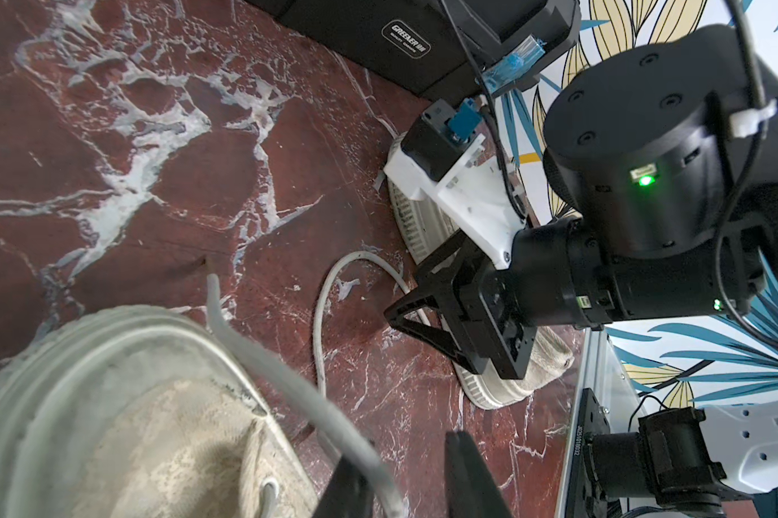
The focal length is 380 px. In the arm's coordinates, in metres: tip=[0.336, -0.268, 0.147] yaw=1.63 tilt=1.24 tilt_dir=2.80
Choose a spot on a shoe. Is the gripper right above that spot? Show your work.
Shoe: at (122, 457)
Going straight down, the gripper lands at: (244, 465)
Error right in the image ≈ -0.038 m
Error up in the image ≈ -0.001 m
Image right, in the arm's axes = (cos(yaw), sin(yaw)) = (cos(1.63), sin(1.63)) = (-0.059, 0.998)
Image up, in the arm's axes = (-sin(yaw), cos(yaw)) = (-0.998, -0.059)
Move = error right * image right + error up * image up = -0.038 * (-0.059, 0.998) + (-0.001) * (-0.998, -0.059) = (0.003, -0.038) m
Target = tip + move = (0.336, -0.268) + (0.003, -0.038) = (0.339, -0.306) m
Distance to move = sqrt(0.003^2 + (-0.038)^2) = 0.038 m
Lined up (within 0.02 m)? 0.038 >= 0.02, so no
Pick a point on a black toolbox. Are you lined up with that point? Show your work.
Black toolbox: at (366, 9)
Going straight down, the gripper lands at: (244, 465)
Error right in the image ≈ 0.021 m
Error up in the image ≈ 0.304 m
Image right, in the arm's axes = (cos(yaw), sin(yaw)) = (cos(1.63), sin(1.63)) = (-0.059, 0.998)
Image up, in the arm's axes = (-sin(yaw), cos(yaw)) = (-0.998, -0.059)
Move = error right * image right + error up * image up = 0.021 * (-0.059, 0.998) + 0.304 * (-0.998, -0.059) = (-0.305, 0.003) m
Target = tip + move = (0.336, -0.268) + (-0.305, 0.003) = (0.031, -0.265) m
Distance to move = sqrt((-0.305)^2 + 0.003^2) = 0.305 m
Lined up (within 0.02 m)? 0.305 >= 0.02, so no
